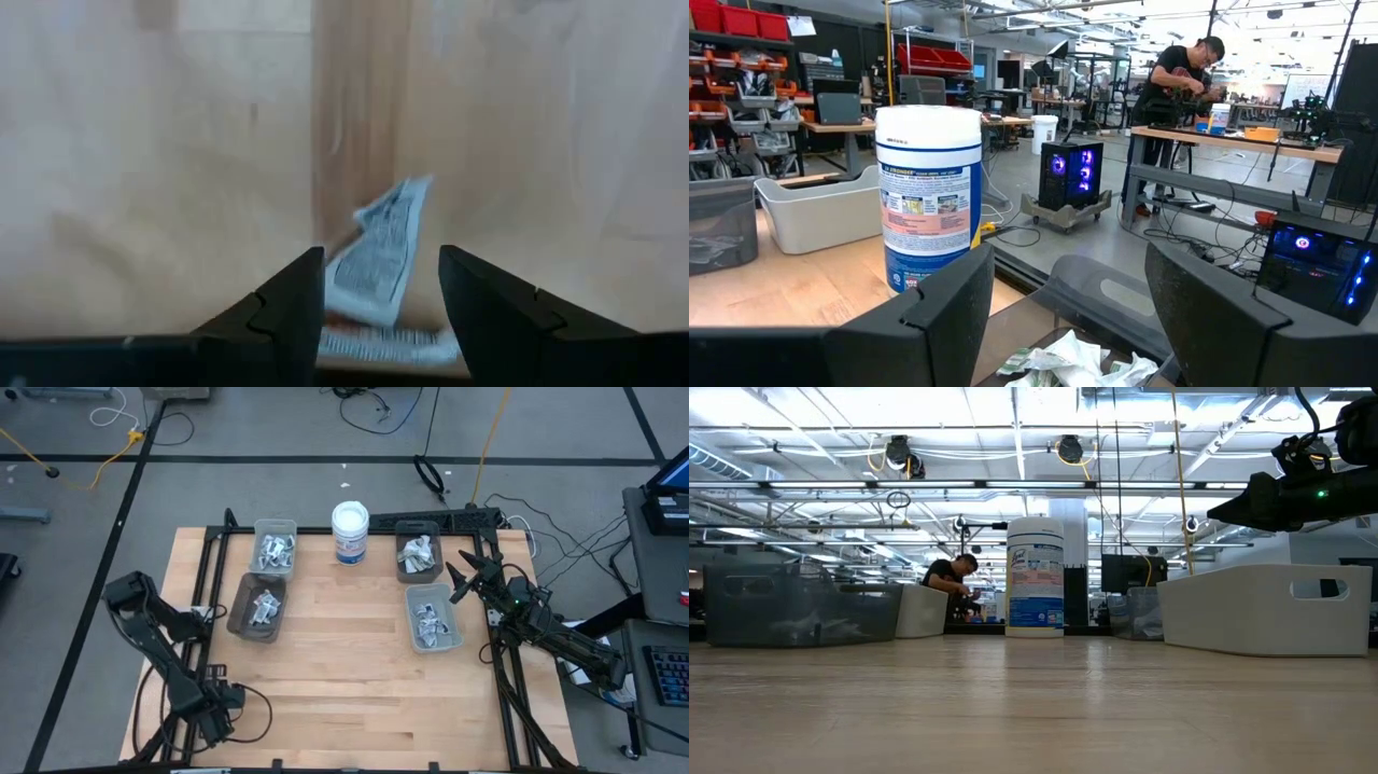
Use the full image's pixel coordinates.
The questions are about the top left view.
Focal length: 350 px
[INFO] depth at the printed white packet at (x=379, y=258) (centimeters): 11.3
